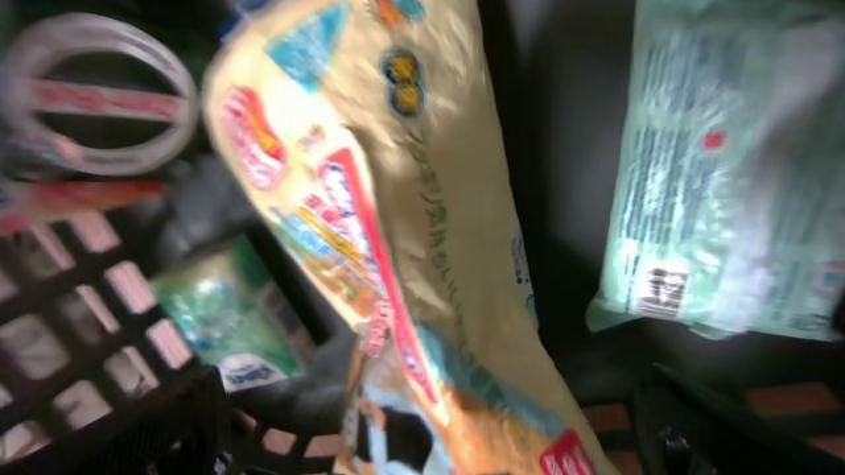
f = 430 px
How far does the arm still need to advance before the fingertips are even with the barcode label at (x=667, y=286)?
6.0 cm.
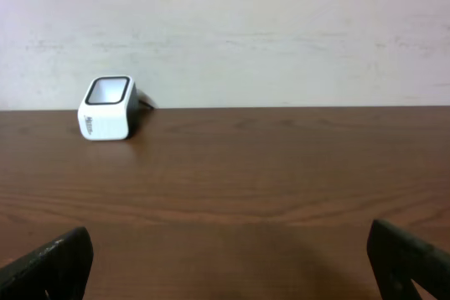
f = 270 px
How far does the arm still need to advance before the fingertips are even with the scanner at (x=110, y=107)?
38.7 cm.
